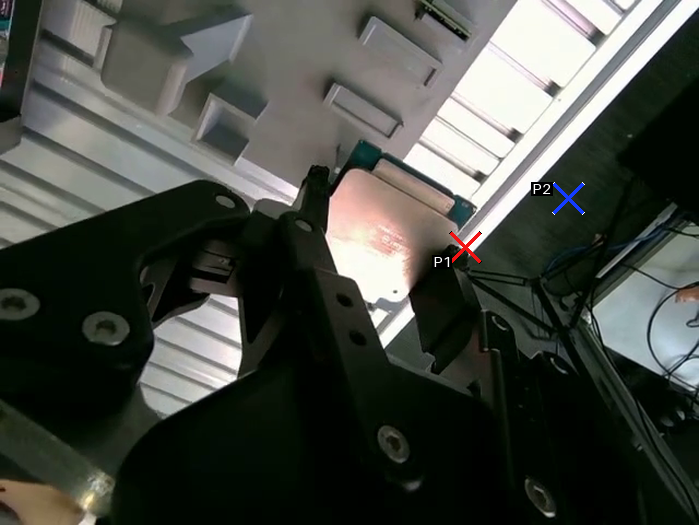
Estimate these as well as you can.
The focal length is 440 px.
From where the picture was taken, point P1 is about 38.3 centimetres away.
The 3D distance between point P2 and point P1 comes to 106.2 centimetres.
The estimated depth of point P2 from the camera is 127.6 centimetres.
